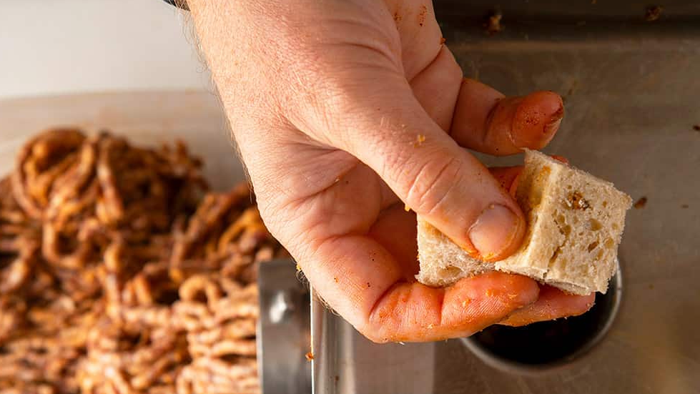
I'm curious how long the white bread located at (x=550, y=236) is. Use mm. 75 mm
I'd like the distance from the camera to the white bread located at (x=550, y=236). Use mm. 379 mm
